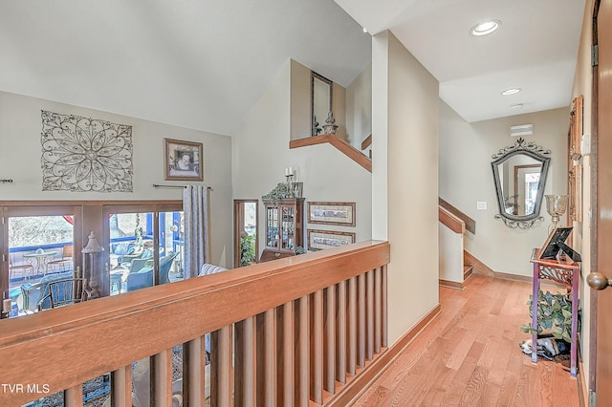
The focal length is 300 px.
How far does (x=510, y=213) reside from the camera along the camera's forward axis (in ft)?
14.4

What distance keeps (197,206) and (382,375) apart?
418cm

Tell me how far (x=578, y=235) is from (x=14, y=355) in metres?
3.20

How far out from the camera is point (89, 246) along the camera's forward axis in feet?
13.5

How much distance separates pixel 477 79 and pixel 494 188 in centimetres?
219

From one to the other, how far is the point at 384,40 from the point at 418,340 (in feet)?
7.76

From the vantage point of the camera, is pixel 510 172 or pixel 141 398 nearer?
pixel 141 398

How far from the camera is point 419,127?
2.61 metres

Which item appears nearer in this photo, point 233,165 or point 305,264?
point 305,264

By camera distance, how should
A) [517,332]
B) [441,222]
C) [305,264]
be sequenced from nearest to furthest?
[305,264] < [517,332] < [441,222]

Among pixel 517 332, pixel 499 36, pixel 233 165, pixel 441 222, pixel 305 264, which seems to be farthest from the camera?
pixel 233 165

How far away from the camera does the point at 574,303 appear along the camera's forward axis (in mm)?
2031

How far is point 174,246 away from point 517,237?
548cm

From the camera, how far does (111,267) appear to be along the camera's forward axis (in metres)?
4.48

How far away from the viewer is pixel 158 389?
3.11 feet

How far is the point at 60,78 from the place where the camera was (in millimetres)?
3764

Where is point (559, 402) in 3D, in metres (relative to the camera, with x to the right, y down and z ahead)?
(1.48, 1.16, 1.74)

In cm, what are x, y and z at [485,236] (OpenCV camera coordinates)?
(280, 51, 467)

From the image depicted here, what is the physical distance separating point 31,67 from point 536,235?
22.4 ft

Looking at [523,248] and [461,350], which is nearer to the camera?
[461,350]

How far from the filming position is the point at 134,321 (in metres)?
0.84

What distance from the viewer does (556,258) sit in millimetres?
2305

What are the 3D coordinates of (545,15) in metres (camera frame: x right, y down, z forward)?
(1.56, -1.22, 1.95)
